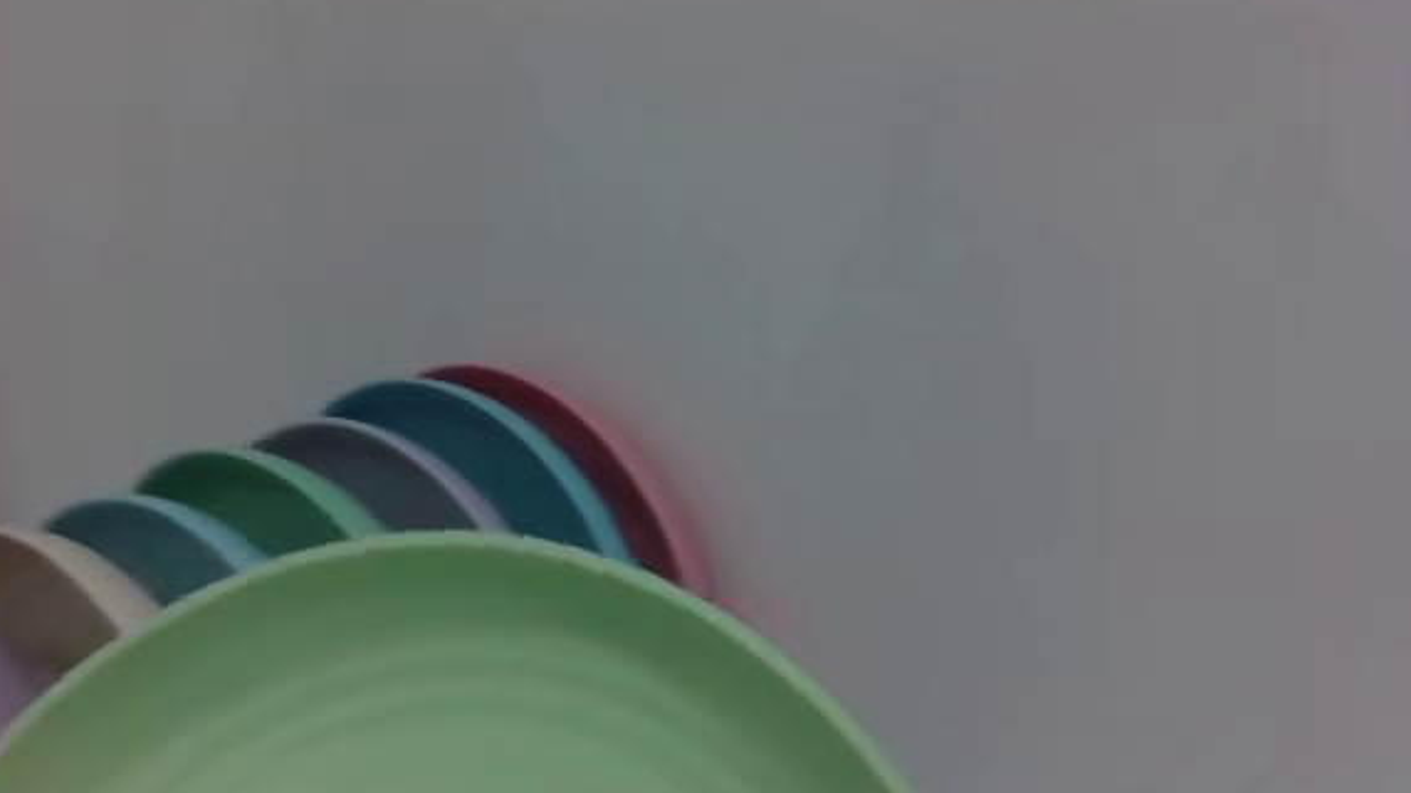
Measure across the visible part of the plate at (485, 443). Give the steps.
True size: about 9.6 cm
Edge pixels: (373, 383), (622, 539)
Apparent size = sqrt((622 - 373)^2 + (539 - 383)^2) = 294 px
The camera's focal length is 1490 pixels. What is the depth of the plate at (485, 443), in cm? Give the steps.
Distance = focal length * true size / apparent size = 1490 * 9.6 / 294 = 48.7 cm
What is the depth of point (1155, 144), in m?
0.382
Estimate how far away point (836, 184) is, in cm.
43.2
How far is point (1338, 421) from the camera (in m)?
0.374
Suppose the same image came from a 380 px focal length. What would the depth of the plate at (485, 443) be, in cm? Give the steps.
Distance = focal length * true size / apparent size = 380 * 9.6 / 294 = 12.4 cm
